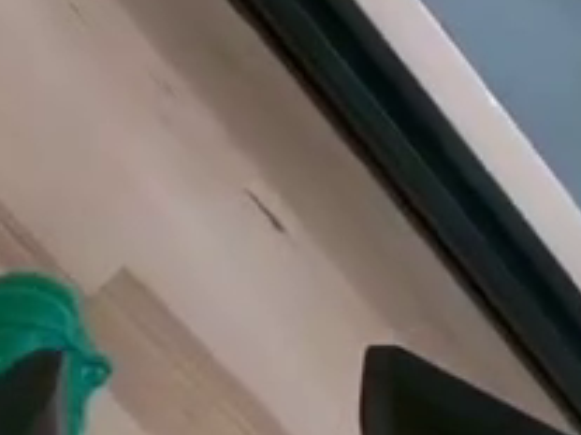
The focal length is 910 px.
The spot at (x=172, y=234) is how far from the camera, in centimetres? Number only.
25.0

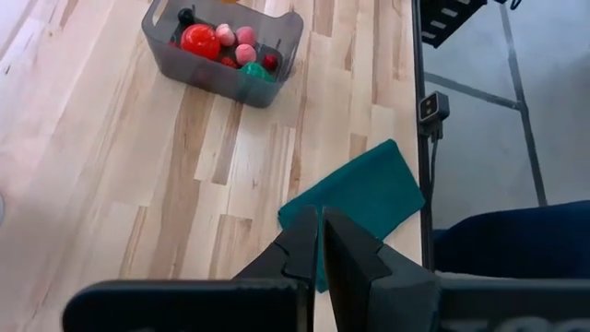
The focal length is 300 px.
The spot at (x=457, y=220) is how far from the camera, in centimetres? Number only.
161.3

